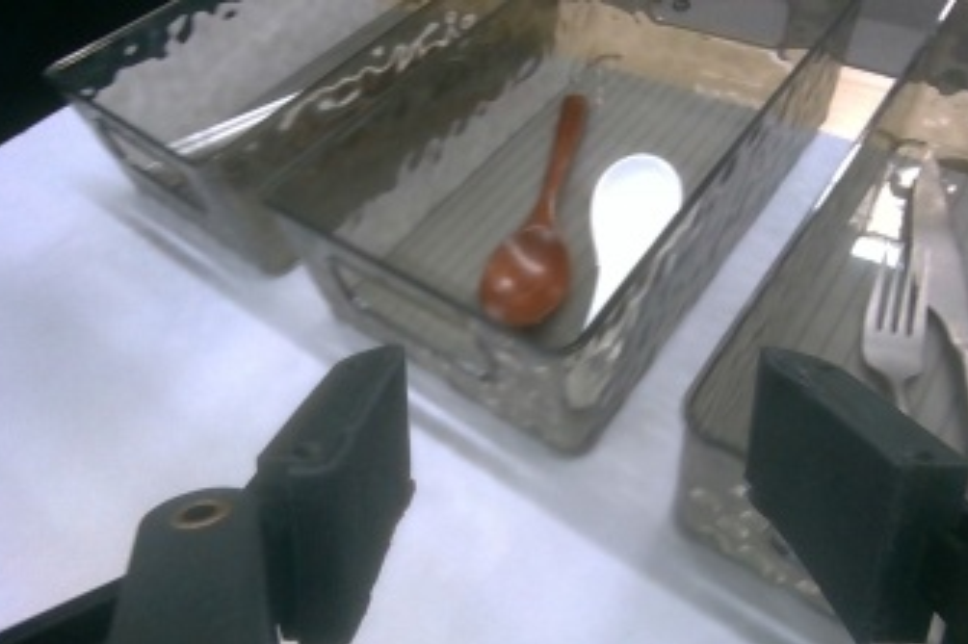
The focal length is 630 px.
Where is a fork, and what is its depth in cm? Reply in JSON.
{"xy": [894, 316], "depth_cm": 27.0}
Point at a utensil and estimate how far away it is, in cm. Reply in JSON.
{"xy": [524, 281], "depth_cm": 27.8}
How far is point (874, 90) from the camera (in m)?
0.354
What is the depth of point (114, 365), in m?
0.311
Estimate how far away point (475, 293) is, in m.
0.307
